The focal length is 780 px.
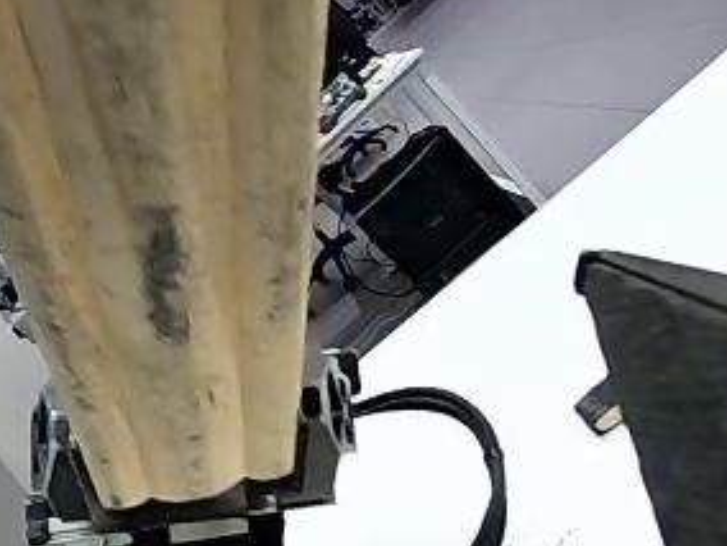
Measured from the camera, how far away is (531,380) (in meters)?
0.53

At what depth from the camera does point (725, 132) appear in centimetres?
60.4

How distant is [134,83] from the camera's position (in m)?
0.08

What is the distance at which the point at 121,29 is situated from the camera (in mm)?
76

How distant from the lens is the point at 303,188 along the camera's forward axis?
103 mm

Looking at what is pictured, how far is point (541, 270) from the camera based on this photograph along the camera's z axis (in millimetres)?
647

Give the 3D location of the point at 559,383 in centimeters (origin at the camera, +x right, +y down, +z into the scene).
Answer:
(11.9, 6.7, 50.4)

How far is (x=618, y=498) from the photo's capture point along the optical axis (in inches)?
15.45

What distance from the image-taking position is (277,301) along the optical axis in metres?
0.12

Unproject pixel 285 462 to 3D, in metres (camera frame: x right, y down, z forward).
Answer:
(-0.015, 0.037, 0.152)

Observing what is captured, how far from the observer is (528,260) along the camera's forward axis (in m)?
0.68
